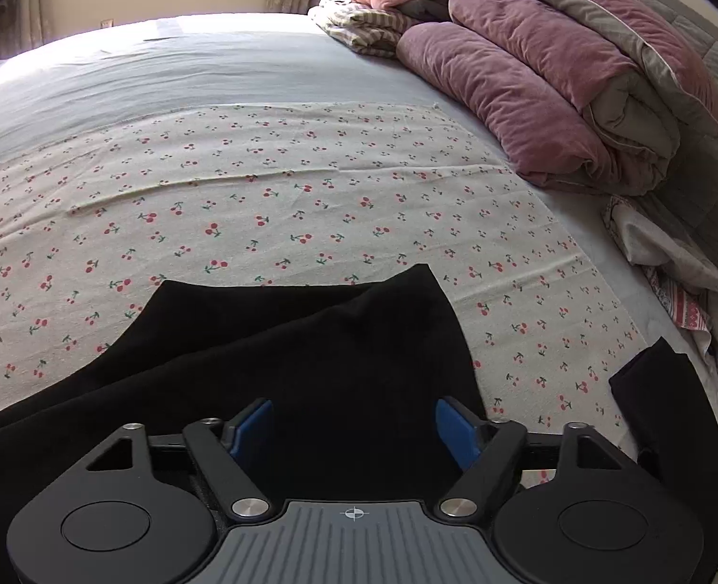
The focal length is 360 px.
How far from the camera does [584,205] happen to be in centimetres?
51.6

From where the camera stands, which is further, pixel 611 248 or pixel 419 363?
pixel 611 248

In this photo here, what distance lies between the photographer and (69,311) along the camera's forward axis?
0.198 m

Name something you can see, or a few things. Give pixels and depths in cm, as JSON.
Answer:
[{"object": "bed", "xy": [117, 79], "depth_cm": 44.4}, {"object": "folded mauve quilt", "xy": [545, 98], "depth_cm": 45.6}, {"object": "cherry-print sheet", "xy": [270, 188], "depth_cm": 32.9}]

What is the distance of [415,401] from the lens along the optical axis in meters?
0.227

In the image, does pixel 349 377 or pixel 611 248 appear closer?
pixel 349 377

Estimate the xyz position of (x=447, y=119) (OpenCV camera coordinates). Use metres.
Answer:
(0.152, -0.301, 0.552)

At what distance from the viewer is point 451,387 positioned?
23.8cm

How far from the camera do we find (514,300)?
0.319m

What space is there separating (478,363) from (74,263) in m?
0.341

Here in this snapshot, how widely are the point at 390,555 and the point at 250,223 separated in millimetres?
286

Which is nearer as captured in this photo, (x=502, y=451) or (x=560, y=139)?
(x=502, y=451)

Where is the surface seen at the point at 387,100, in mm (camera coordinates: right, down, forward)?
(48, -330, 547)

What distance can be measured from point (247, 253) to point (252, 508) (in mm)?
240

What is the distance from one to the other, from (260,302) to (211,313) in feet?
0.113

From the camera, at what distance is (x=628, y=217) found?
0.443m

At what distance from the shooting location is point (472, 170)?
1.492 feet

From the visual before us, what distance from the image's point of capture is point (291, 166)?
1.179ft
